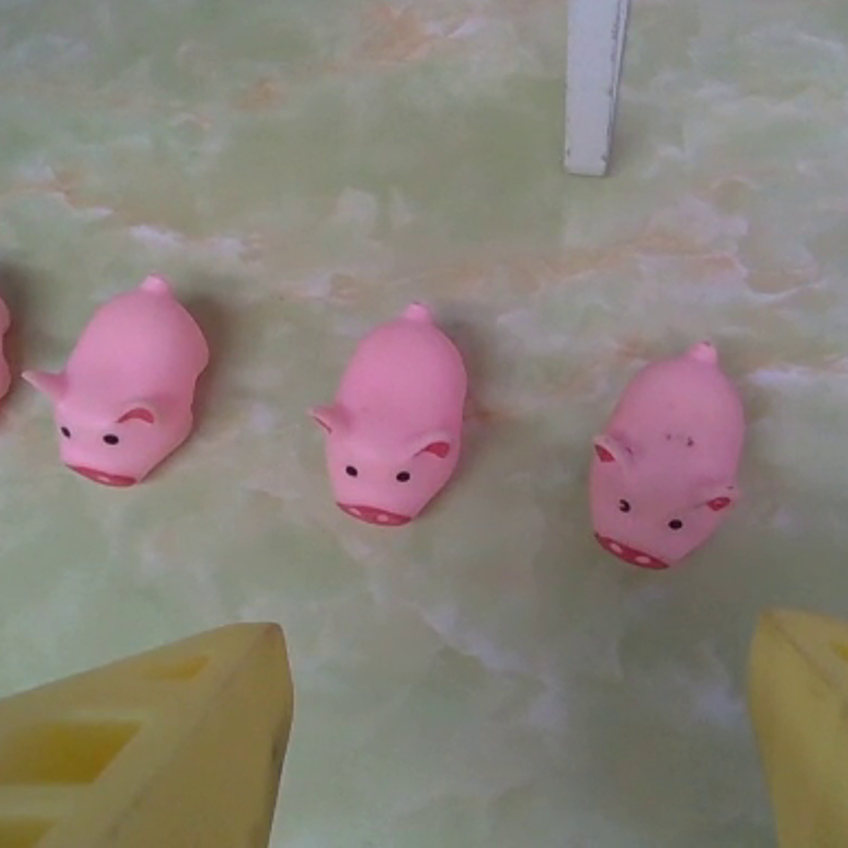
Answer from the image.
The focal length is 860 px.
The pig at (125,388) has a width of 1.7 inches.
Along the camera's viewing axis, the pig at (125,388) is 7.7 inches out.
